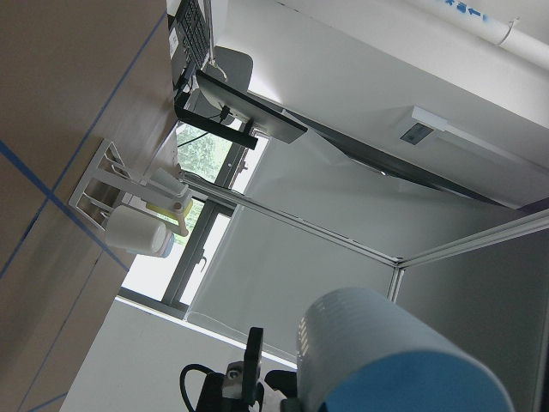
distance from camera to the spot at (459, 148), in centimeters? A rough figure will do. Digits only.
279
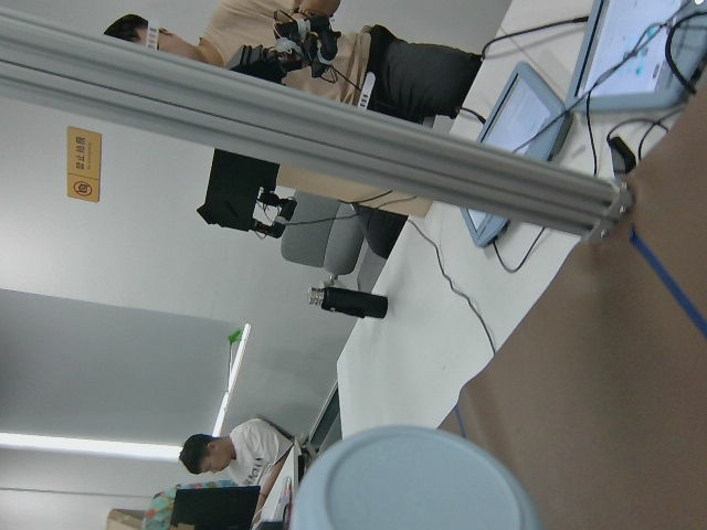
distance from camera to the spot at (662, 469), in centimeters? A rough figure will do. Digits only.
46
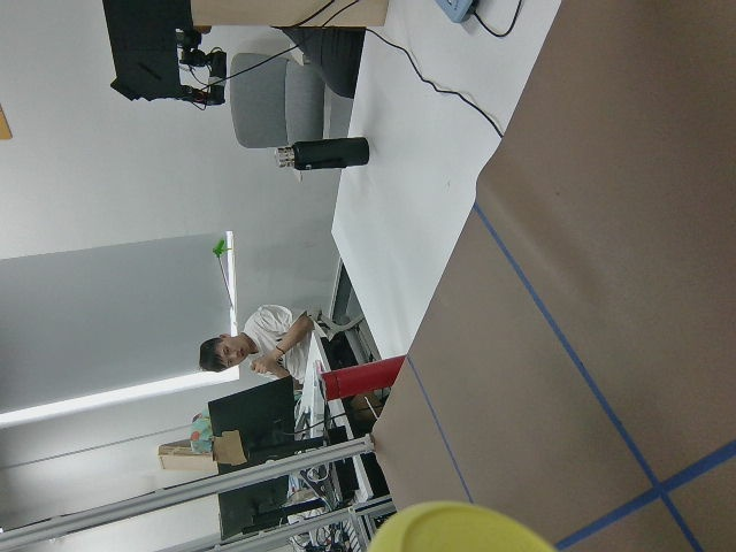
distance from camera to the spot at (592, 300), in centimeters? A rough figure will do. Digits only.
55
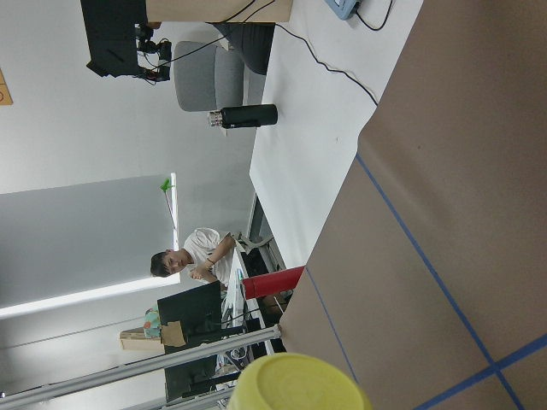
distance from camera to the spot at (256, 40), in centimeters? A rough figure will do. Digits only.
134
